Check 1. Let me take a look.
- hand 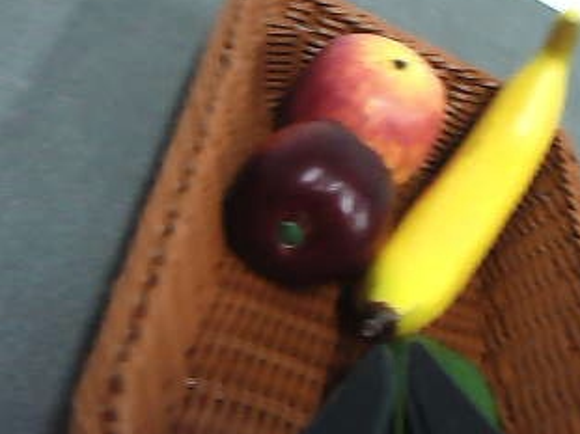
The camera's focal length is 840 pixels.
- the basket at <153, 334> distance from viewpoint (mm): 248
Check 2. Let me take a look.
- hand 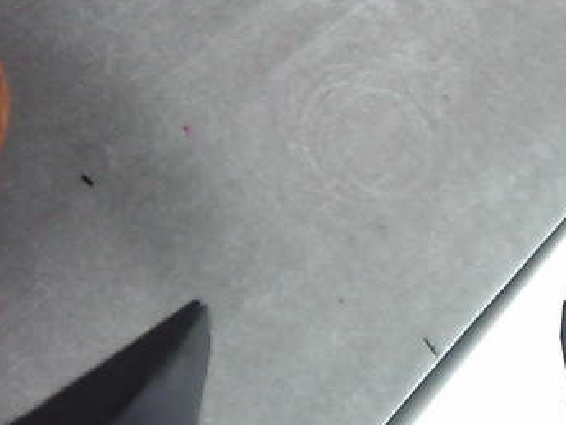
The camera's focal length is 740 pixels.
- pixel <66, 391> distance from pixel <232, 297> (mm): 212
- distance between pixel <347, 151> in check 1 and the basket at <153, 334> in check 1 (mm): 115
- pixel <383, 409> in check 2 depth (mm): 319
